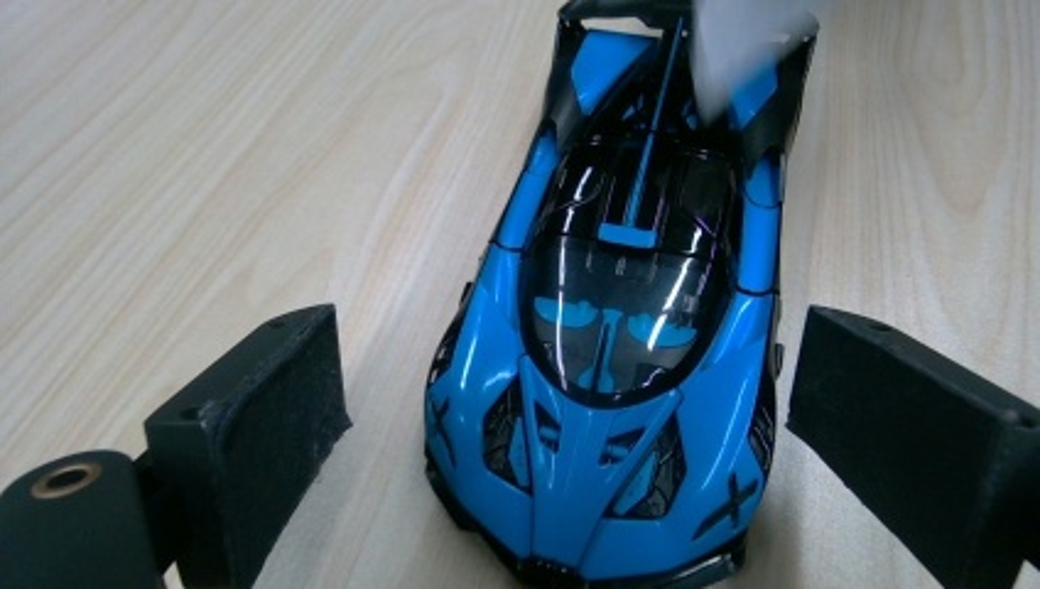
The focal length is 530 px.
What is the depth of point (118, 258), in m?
0.17
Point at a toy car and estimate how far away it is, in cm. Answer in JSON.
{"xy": [602, 396], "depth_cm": 10.2}
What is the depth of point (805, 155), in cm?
15.3
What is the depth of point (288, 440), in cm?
7.6
